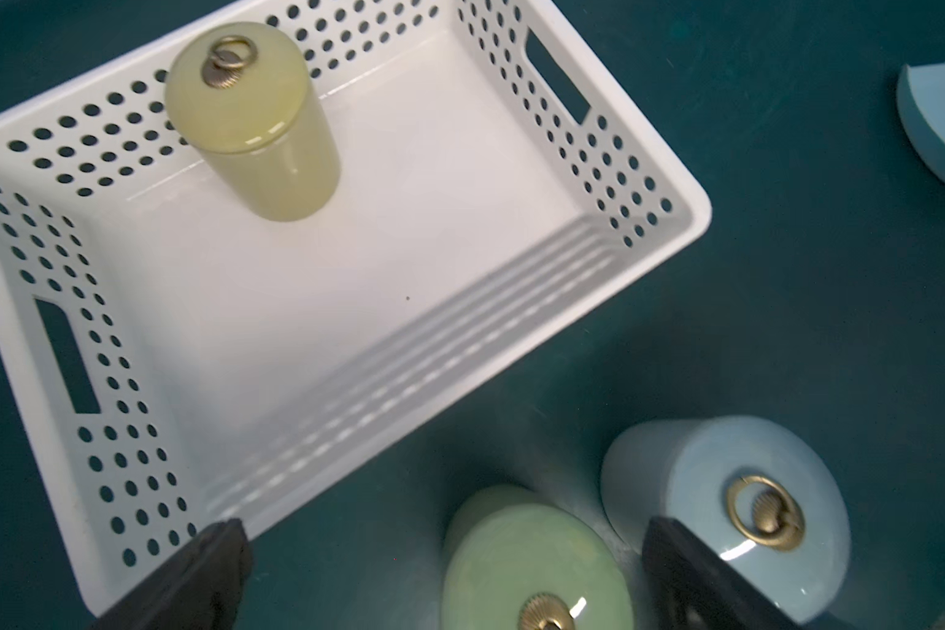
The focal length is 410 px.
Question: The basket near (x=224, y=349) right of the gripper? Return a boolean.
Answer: False

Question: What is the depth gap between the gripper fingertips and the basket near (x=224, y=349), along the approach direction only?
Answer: Around 0.164 m forward.

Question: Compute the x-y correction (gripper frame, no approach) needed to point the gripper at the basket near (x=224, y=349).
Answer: You'd move 0.148 m left and 0.068 m down.

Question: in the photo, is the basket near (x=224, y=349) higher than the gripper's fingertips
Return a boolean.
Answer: True.

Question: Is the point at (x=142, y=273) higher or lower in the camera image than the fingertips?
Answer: In the camera image, the point at (x=142, y=273) appears higher than the fingertips.

